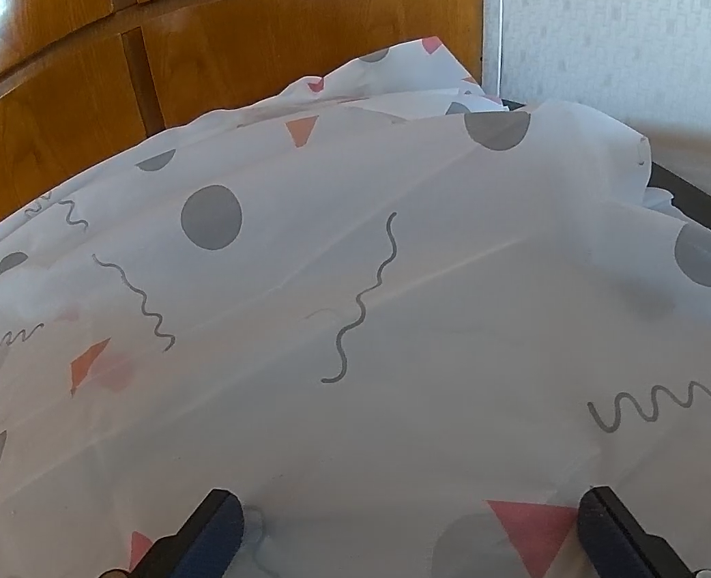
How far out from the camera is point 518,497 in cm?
9.8

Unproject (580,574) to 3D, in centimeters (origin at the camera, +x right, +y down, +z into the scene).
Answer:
(5.6, 7.1, 7.7)

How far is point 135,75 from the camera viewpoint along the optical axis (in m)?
0.323

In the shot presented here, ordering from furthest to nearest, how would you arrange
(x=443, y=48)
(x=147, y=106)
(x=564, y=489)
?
(x=147, y=106) > (x=443, y=48) > (x=564, y=489)

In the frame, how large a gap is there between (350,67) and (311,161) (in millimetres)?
197

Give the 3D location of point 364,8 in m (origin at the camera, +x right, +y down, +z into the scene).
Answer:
(-0.002, -0.302, 0.377)

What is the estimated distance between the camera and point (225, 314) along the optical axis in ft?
0.571

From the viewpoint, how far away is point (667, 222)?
0.457 feet

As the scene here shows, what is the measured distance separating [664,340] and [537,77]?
0.395 metres

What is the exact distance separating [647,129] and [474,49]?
24.8 cm

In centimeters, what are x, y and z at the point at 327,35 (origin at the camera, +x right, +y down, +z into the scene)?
(-3.7, -26.5, 38.1)

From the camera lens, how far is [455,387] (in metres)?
0.130

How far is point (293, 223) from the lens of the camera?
0.610 ft

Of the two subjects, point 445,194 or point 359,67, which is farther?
point 359,67

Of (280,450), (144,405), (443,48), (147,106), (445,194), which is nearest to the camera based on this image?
(280,450)

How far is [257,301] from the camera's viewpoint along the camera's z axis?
0.176m

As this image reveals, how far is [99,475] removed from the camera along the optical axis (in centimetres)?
12.0

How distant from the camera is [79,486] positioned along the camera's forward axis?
11.7cm

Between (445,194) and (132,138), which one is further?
(132,138)

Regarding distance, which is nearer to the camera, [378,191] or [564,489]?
[564,489]

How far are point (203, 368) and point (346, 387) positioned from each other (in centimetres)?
5.8

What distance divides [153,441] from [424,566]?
0.099 metres

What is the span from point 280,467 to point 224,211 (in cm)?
12.0
